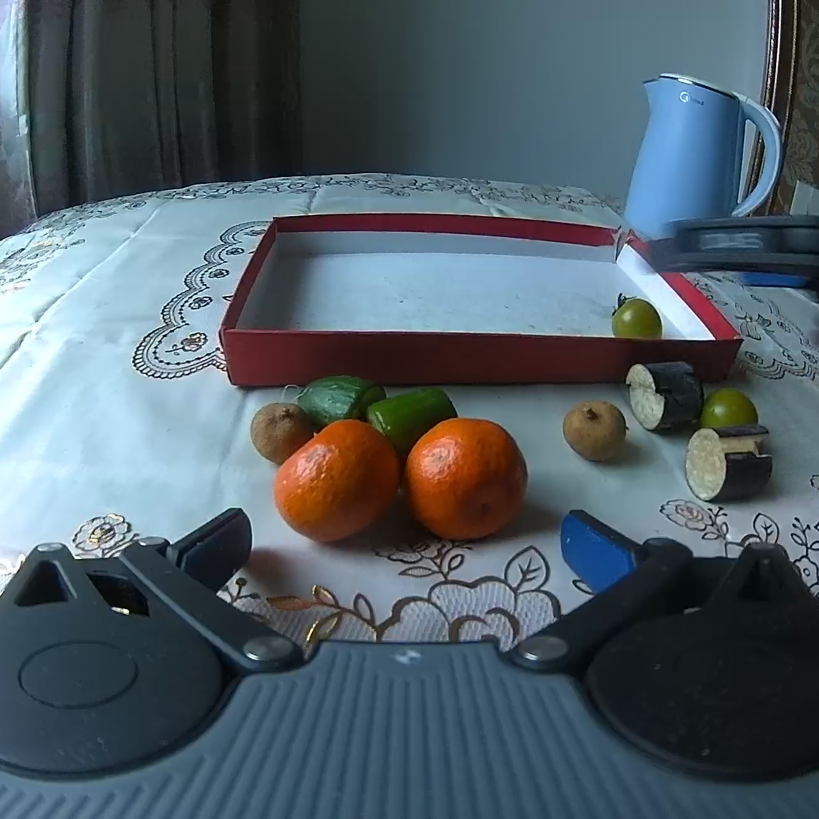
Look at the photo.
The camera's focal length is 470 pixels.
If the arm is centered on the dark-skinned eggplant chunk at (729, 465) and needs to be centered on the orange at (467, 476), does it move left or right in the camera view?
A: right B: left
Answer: B
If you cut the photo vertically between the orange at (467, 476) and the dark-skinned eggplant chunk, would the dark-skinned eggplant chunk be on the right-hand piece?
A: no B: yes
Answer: B
